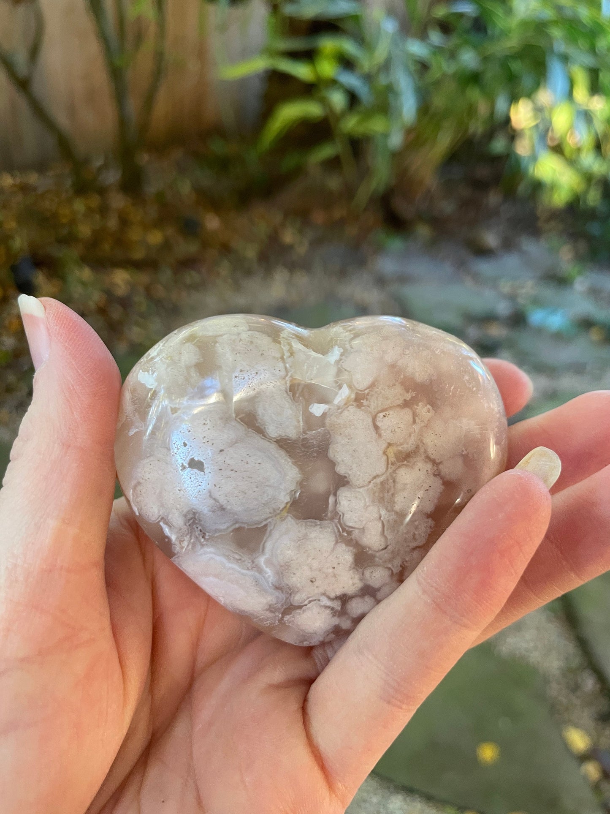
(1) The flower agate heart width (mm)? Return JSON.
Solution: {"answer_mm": 68}
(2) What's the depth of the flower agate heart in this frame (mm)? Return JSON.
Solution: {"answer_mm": 164}
